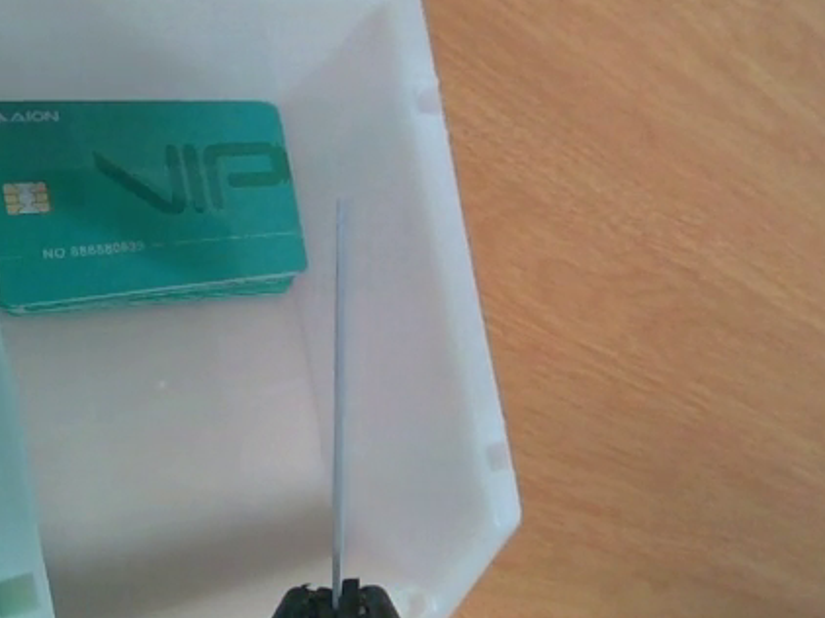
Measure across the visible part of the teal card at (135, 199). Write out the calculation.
True span ≈ 5.6 cm
Edges: (128, 102), (143, 301)
Span in pixels = √((143 − 128)² + (301 − 102)²) = 200 px
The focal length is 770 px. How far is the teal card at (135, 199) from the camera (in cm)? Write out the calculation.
Distance = focal length × true span / span in pixels = 770 × 5.6 / 200 = 21.6 cm
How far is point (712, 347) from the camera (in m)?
0.352
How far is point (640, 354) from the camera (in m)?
0.328
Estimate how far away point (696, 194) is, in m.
0.358
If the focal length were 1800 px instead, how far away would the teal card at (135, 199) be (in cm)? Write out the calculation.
Distance = focal length × true span / span in pixels = 1800 × 5.6 / 200 = 50.4 cm
